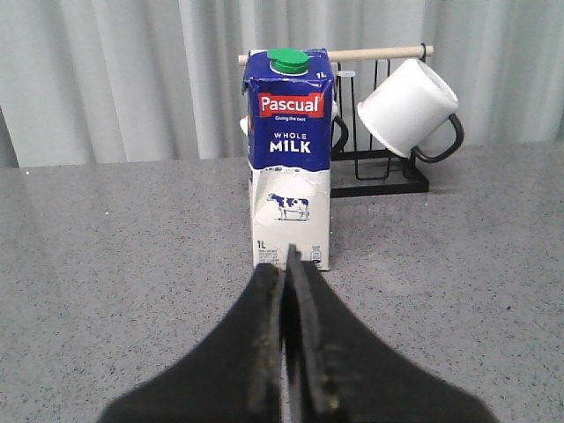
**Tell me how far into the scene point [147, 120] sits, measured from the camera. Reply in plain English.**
The estimated depth of point [147, 120] from the camera is 69.8 centimeters.

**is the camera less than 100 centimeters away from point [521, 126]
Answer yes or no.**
Yes

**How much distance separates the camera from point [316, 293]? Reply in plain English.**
Along the camera's viewing axis, point [316, 293] is 10.4 centimeters out.

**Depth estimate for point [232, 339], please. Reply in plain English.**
The range from the camera to point [232, 339] is 8.1 centimeters.

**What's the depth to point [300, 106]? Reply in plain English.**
Looking through the camera, point [300, 106] is about 35.7 centimeters away.

